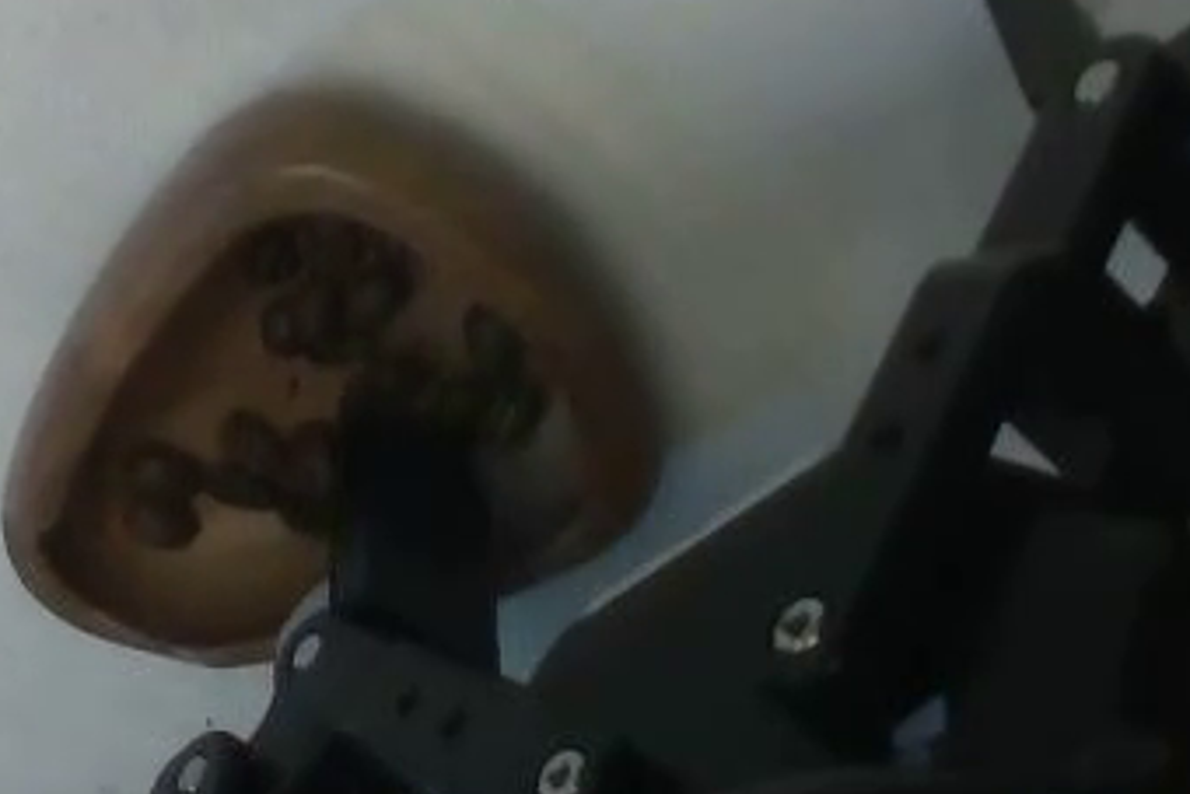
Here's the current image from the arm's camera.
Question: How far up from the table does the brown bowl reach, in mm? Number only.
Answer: 26

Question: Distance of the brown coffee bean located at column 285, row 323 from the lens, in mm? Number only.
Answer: 285

